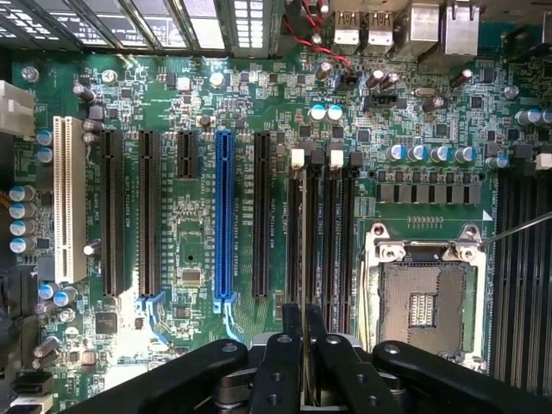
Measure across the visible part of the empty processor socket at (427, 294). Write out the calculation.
Real span ≈ 7.3 cm
Edges: (367, 283), (484, 305)
Span in the image = √((484 - 367)² + (305 - 283)²) = 119 px
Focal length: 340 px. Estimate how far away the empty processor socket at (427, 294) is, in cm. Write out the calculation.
Depth = focal length · real span / span in the image = 340 · 7.3 / 119 = 20.9 cm
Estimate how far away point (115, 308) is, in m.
0.191
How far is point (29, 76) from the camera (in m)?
0.181
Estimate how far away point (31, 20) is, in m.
0.151
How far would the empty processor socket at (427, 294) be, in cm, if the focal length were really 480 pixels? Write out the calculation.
Depth = focal length · real span / span in the image = 480 · 7.3 / 119 = 29.4 cm
